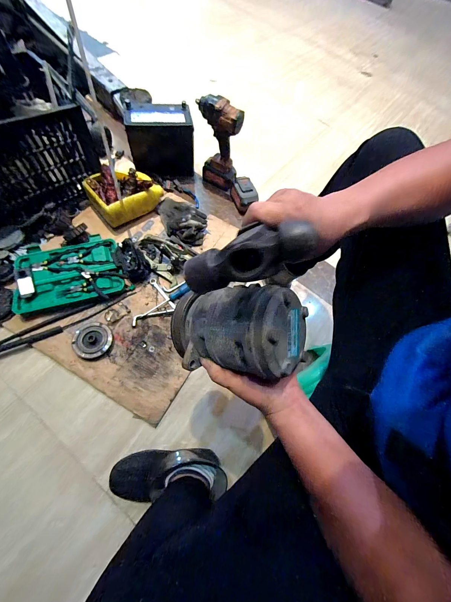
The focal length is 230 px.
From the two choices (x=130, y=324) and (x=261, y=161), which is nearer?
(x=130, y=324)

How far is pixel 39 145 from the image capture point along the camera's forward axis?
2.316 feet

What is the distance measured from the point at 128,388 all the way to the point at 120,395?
1.00 inches

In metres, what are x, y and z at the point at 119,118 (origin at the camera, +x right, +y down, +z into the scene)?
(-0.497, -0.852, 1.099)

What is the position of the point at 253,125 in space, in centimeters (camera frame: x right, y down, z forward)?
(13.8, -88.0, 117.8)

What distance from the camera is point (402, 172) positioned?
0.295 m

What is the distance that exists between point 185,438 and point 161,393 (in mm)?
131

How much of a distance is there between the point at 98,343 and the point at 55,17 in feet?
4.891

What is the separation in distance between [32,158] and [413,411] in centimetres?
108.6

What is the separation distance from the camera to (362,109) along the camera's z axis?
146.1 centimetres

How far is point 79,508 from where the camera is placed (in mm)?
549

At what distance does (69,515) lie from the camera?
0.545m

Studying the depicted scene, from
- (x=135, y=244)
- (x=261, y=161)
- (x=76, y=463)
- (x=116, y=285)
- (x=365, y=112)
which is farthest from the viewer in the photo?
(x=365, y=112)

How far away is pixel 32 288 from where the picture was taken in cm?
69.8

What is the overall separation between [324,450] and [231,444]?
427 millimetres

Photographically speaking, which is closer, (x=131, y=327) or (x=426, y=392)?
(x=426, y=392)

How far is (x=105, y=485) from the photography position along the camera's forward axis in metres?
0.568

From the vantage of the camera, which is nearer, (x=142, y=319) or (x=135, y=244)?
(x=142, y=319)

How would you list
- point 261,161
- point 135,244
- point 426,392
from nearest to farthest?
point 426,392
point 135,244
point 261,161

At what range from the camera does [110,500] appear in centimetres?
55.4

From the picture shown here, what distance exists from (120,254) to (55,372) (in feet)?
1.281

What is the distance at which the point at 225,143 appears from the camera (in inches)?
33.08

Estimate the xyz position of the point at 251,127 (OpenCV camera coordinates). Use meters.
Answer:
(0.128, -0.866, 1.172)
